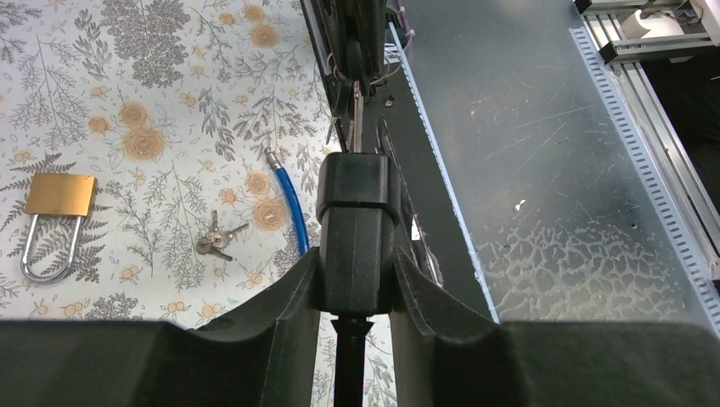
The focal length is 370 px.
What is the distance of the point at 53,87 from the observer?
427 millimetres

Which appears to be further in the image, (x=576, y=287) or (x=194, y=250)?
(x=576, y=287)

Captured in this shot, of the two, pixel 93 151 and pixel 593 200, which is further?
pixel 593 200

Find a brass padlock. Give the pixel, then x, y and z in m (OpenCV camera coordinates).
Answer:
(59, 195), at (-0.319, -0.013, 0.382)

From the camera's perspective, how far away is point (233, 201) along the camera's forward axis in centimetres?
43.5

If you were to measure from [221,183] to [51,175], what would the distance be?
6.73 inches

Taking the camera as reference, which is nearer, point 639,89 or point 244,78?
point 244,78

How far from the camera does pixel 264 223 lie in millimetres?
436

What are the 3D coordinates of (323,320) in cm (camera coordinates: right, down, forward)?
(-4.3, 13.0, 42.0)

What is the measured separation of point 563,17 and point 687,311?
1.734 feet

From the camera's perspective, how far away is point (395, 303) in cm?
11.0

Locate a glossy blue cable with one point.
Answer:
[291, 204]

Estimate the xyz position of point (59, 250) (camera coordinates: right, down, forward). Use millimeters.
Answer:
(-319, 46, 381)

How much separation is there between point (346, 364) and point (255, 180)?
37.5 cm

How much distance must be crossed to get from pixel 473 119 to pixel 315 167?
0.827 ft

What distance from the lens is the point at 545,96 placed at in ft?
1.942

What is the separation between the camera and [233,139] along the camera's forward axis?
45.8 centimetres

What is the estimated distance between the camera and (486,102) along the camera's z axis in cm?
56.1

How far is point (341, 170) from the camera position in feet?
0.361
